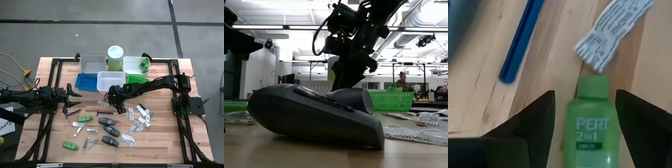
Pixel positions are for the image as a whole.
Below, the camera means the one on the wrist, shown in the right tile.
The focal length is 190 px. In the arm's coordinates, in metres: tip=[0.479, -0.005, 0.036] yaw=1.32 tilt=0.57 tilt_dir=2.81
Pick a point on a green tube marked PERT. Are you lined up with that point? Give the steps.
Green tube marked PERT: at (588, 128)
Where the gripper would land: (584, 97)
Error right in the picture ~ 0.002 m
Error up in the picture ~ -0.020 m
Picture right, in the arm's axes = (cos(yaw), sin(yaw)) = (cos(1.32), sin(1.32)) = (0.248, 0.969)
Picture up, in the arm's axes = (-sin(yaw), cos(yaw)) = (-0.969, 0.248)
Move = error right * picture right + error up * picture up = 0.002 * (0.248, 0.969) + (-0.020) * (-0.969, 0.248) = (0.020, -0.003) m
New position = tip + move = (0.479, -0.005) + (0.020, -0.003) = (0.499, -0.008) m
Length of the move = sqrt(0.020**2 + (-0.003)**2) = 0.02022 m
Lined up (within 0.02 m)? 0.02022 >= 0.02, so no
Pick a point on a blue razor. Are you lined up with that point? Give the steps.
Blue razor: at (524, 30)
Where the gripper would land: (584, 97)
Error right in the picture ~ -0.046 m
Error up in the picture ~ 0.050 m
Picture right, in the arm's axes = (cos(yaw), sin(yaw)) = (cos(1.32), sin(1.32)) = (0.248, 0.969)
Picture up, in the arm's axes = (-sin(yaw), cos(yaw)) = (-0.969, 0.248)
Move = error right * picture right + error up * picture up = -0.046 * (0.248, 0.969) + 0.050 * (-0.969, 0.248) = (-0.060, -0.032) m
New position = tip + move = (0.479, -0.005) + (-0.060, -0.032) = (0.419, -0.037) m
Length of the move = sqrt((-0.060)**2 + (-0.032)**2) = 0.068 m
Lined up (within 0.02 m)? 0.068 >= 0.02, so no
